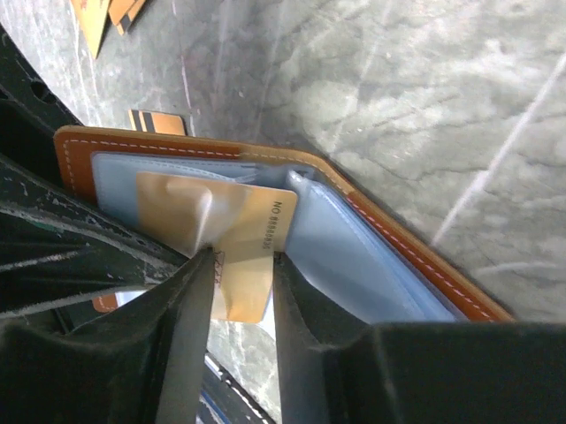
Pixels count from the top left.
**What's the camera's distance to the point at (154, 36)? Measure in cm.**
approximately 18.4 centimetres

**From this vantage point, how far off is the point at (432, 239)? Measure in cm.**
approximately 10.9 centimetres

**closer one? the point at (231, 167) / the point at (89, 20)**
the point at (231, 167)

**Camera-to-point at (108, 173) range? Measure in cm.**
approximately 11.9 centimetres

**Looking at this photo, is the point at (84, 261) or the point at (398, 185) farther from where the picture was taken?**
the point at (84, 261)

